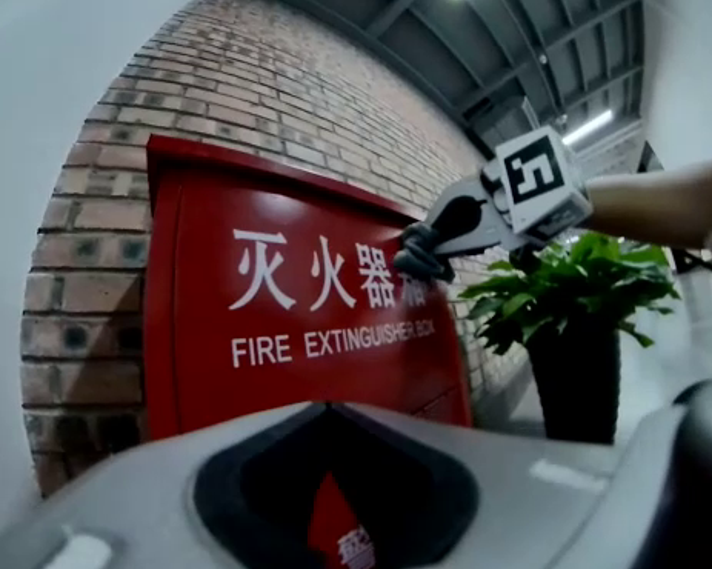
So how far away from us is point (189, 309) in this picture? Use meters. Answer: 0.116 meters
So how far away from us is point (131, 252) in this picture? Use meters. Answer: 0.233 meters
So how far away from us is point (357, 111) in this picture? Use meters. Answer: 0.802 meters
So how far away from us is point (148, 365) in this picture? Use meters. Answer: 0.093 meters
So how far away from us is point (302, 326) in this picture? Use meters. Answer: 0.163 meters
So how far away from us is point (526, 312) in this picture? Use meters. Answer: 0.448 meters
